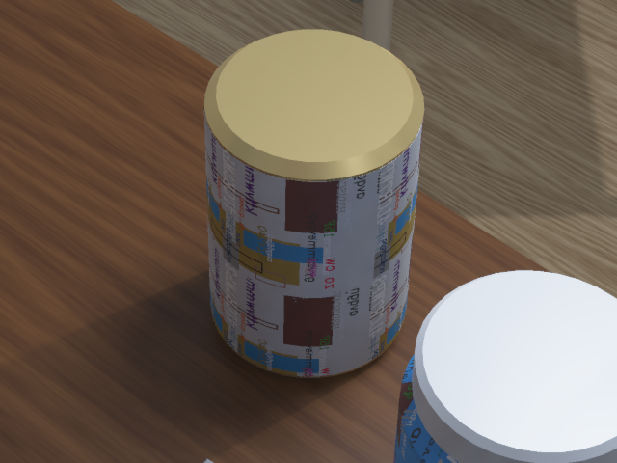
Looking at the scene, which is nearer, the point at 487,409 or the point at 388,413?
the point at 487,409

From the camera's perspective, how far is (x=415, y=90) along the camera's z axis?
0.59 meters

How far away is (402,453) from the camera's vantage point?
46.8cm

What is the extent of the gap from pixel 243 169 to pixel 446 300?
125 mm

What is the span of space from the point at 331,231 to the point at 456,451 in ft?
0.49

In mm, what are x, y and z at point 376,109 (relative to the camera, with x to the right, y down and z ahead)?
(23, -40, 578)

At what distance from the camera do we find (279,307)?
608 mm

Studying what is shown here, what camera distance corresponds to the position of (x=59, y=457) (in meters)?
0.61

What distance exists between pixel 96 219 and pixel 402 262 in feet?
0.46

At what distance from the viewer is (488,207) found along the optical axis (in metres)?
1.88

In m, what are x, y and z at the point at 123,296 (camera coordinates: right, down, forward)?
(-0.070, 0.025, 0.665)

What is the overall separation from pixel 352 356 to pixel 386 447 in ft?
0.12

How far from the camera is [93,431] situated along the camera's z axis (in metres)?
0.62

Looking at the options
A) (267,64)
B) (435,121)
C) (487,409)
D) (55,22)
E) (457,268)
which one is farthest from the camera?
(435,121)

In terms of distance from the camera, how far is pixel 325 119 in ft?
1.88

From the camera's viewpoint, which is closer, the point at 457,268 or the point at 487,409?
the point at 487,409

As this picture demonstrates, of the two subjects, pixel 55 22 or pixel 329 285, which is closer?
pixel 329 285

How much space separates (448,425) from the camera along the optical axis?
43.9cm

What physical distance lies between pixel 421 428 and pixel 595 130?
1.55 meters

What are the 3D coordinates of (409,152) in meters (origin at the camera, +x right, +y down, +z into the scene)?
(0.033, -0.026, 0.576)

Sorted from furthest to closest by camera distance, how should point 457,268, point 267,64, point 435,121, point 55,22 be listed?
point 435,121, point 55,22, point 457,268, point 267,64

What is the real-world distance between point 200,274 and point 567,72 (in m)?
1.42

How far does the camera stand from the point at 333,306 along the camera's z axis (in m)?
0.61
